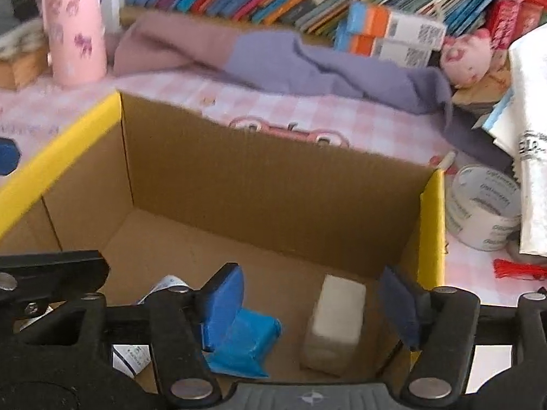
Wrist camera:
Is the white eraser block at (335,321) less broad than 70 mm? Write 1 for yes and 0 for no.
1
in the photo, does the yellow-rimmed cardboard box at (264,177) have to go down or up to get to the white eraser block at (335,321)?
down
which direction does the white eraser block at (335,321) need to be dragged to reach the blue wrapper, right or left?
left
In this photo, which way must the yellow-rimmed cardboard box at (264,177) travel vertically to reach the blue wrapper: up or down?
down
